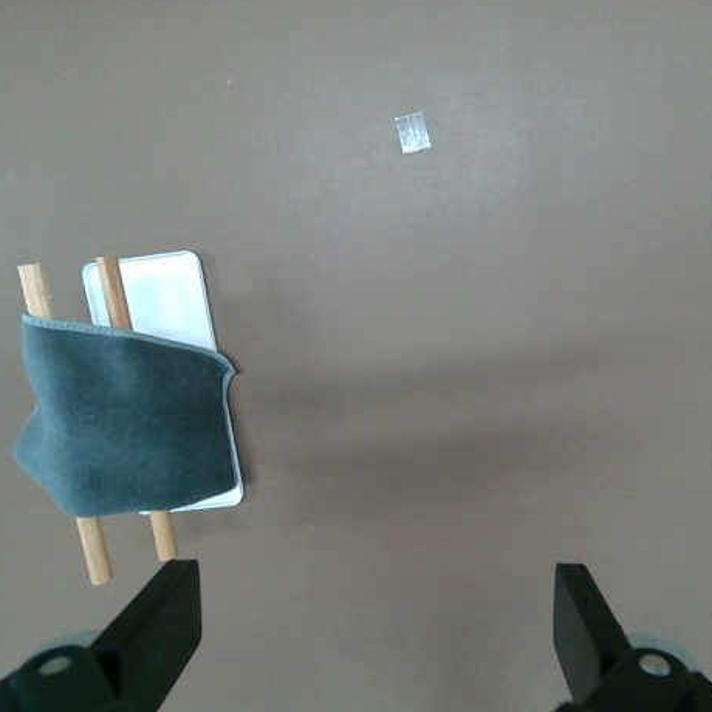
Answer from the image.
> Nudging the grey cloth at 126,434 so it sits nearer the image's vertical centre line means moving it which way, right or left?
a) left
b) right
b) right
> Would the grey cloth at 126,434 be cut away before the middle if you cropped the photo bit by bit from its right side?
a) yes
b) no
b) no
